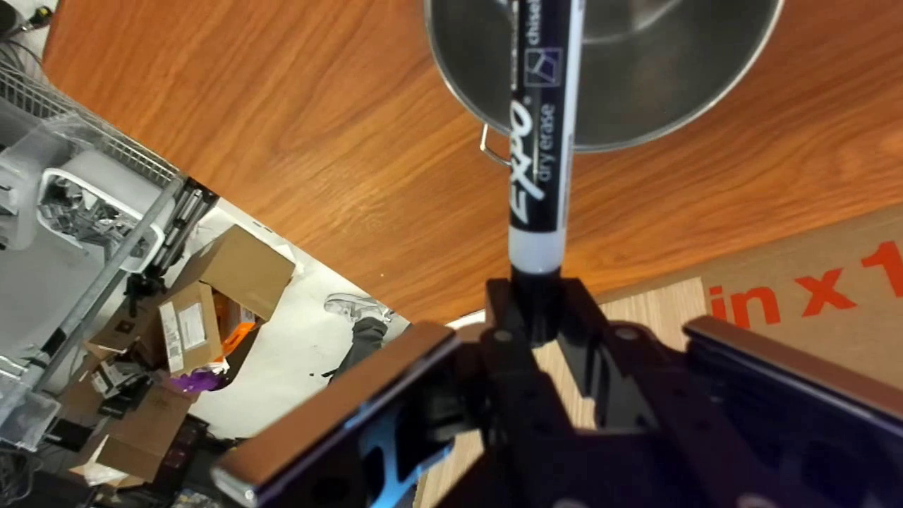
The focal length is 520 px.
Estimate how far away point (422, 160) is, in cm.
28.6
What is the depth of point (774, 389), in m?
0.107
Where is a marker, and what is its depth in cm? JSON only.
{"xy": [547, 34], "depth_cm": 12.0}
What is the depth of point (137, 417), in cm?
219.1
